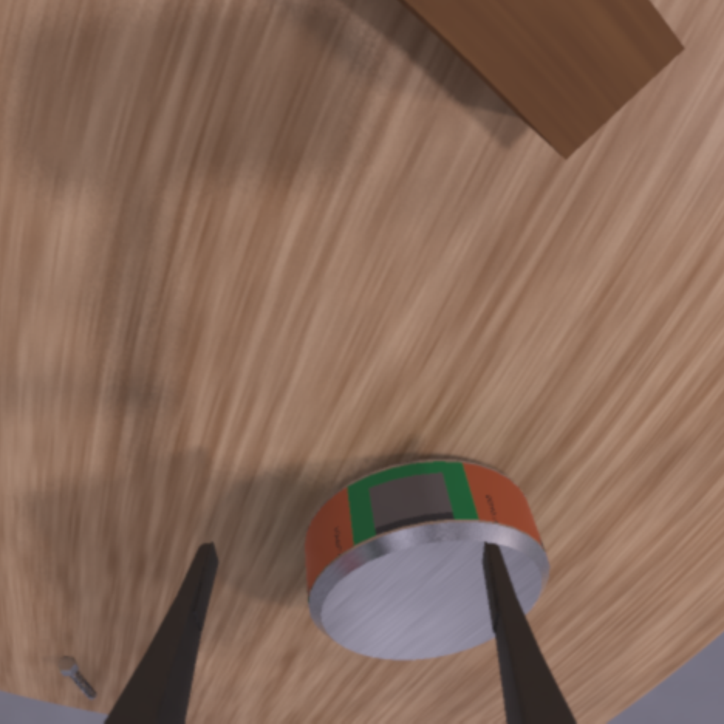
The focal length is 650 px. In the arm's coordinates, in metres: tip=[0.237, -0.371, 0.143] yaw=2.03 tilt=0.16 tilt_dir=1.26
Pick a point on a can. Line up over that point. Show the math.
Can: pixel (418, 557)
Where the gripper would land: (331, 395)
Gap right in the picture ≈ 0.021 m
Gap up in the picture ≈ -0.038 m
Picture right, in the arm's axes = (cos(yaw), sin(yaw)) = (cos(2.03), sin(2.03)) = (-0.443, 0.896)
Picture up, in the arm's axes = (-sin(yaw), cos(yaw)) = (-0.896, -0.443)
Move = gap right · picture right + gap up · picture up = 0.021 · (-0.443, 0.896) + (-0.038) · (-0.896, -0.443) = (0.025, 0.036) m
New position = tip + move = (0.237, -0.371) + (0.025, 0.036) = (0.262, -0.335) m
Distance to move = √(0.025² + 0.036²) = 0.044 m
Lined up to begin with (within 0.02 m)? 0.044 ≥ 0.02, so no
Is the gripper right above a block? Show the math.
Block: pixel (549, 45)
Where the gripper would land: (331, 395)
Gap right in the picture ≈ 0.045 m
Gap up in the picture ≈ 0.107 m
Picture right, in the arm's axes = (cos(yaw), sin(yaw)) = (cos(2.03), sin(2.03)) = (-0.443, 0.896)
Picture up, in the arm's axes = (-sin(yaw), cos(yaw)) = (-0.896, -0.443)
Move = gap right · picture right + gap up · picture up = 0.045 · (-0.443, 0.896) + 0.107 · (-0.896, -0.443) = (-0.116, -0.007) m
New position = tip + move = (0.237, -0.371) + (-0.116, -0.007) = (0.121, -0.378) m
Distance to move = √((-0.116)² + (-0.007)²) = 0.116 m
Lined up (within 0.02 m)? 0.116 ≥ 0.02, so no
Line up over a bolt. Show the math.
Bolt: pixel (73, 670)
Where the gripper would land: (331, 395)
Gap right in the picture ≈ -0.142 m
Gap up in the picture ≈ -0.157 m
Picture right, in the arm's axes = (cos(yaw), sin(yaw)) = (cos(2.03), sin(2.03)) = (-0.443, 0.896)
Picture up, in the arm's axes = (-sin(yaw), cos(yaw)) = (-0.896, -0.443)
Move = gap right · picture right + gap up · picture up = -0.142 · (-0.443, 0.896) + (-0.157) · (-0.896, -0.443) = (0.204, -0.058) m
New position = tip + move = (0.237, -0.371) + (0.204, -0.058) = (0.441, -0.429) m
Distance to move = √(0.204² + (-0.058)²) = 0.212 m
Lined up to begin with (within 0.02 m)? 0.212 ≥ 0.02, so no
